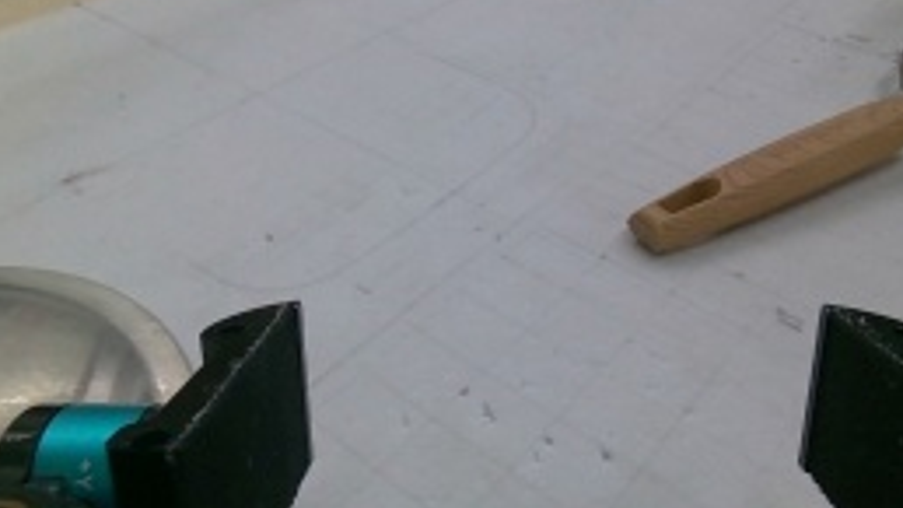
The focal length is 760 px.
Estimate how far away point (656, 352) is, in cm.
21.0
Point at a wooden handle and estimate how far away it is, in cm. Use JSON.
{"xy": [824, 152], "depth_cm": 24.8}
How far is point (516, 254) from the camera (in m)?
0.238
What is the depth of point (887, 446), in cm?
8.9
